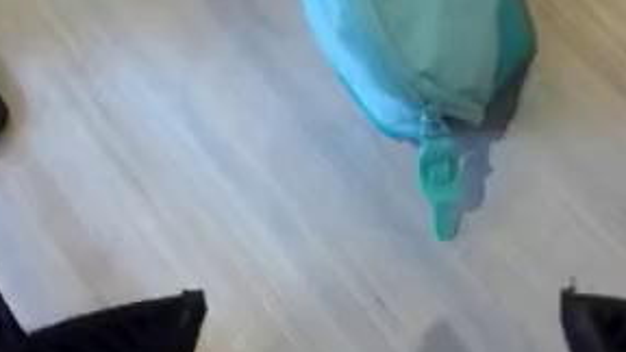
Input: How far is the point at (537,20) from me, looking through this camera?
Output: 34.4cm
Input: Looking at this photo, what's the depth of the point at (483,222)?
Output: 34.4cm
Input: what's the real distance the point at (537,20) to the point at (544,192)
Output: 7.5cm
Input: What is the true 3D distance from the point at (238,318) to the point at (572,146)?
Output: 18.0cm
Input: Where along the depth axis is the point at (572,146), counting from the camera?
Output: 33.1cm
